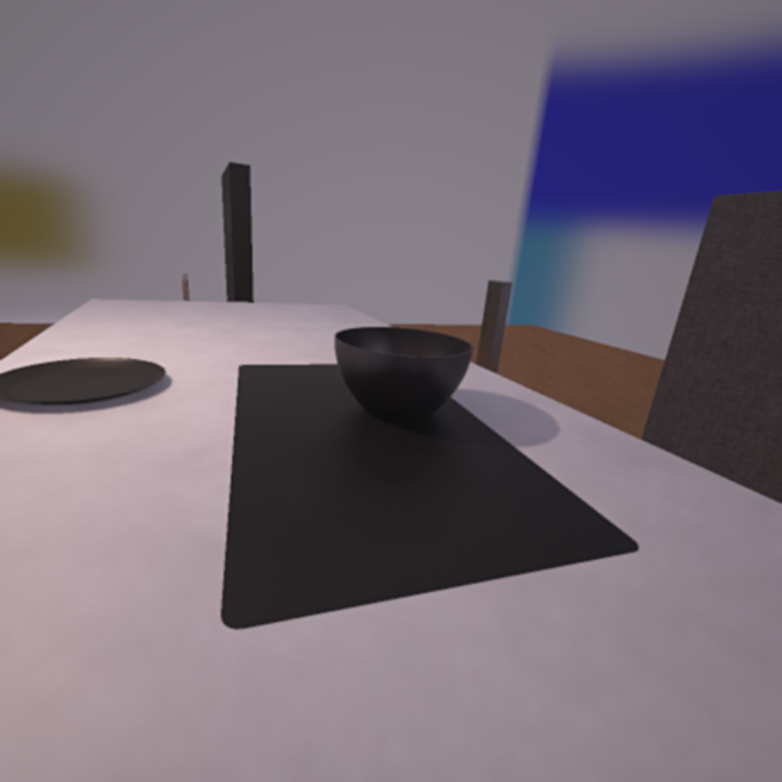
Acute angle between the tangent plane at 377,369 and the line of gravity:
9 deg
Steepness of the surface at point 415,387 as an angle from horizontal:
71 deg
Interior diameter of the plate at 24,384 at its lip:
142mm
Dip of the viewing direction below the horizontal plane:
19 deg
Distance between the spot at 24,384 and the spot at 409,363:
375mm
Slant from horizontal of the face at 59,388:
0 deg
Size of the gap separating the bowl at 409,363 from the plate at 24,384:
183mm
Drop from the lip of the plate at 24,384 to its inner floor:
8mm
